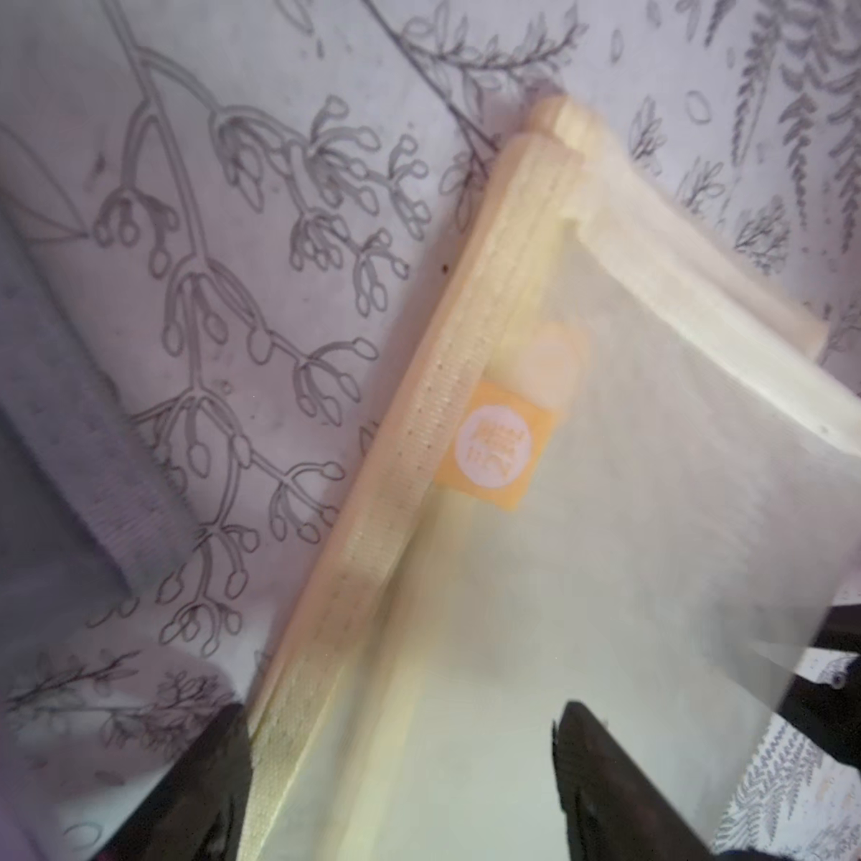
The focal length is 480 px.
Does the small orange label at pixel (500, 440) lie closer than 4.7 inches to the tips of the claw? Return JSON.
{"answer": true}
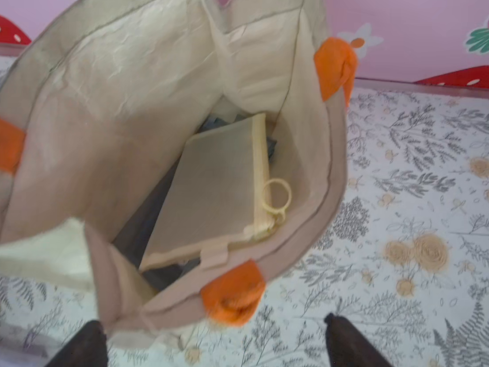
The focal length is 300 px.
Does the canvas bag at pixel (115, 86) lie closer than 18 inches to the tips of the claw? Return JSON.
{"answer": true}
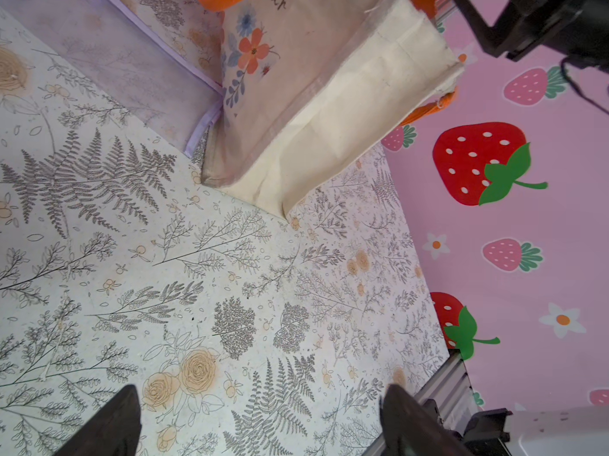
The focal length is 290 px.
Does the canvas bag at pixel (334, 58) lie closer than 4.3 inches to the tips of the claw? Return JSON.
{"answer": false}
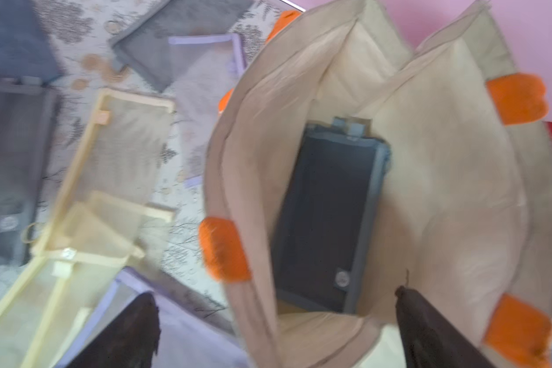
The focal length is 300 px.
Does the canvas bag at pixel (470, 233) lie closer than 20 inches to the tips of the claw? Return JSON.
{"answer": true}
